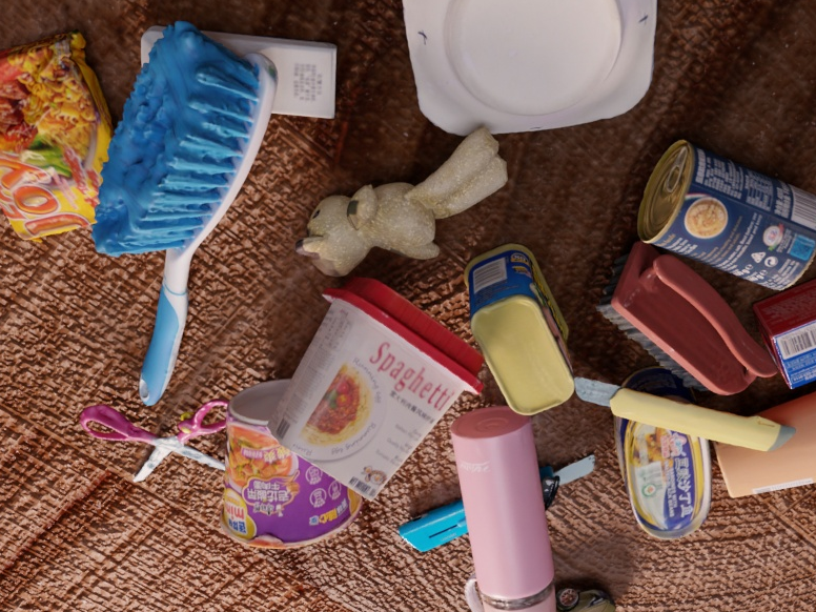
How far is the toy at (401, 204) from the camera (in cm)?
67.2
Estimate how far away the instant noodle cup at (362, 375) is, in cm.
67.0
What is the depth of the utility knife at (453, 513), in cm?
83.3
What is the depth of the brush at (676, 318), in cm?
72.4
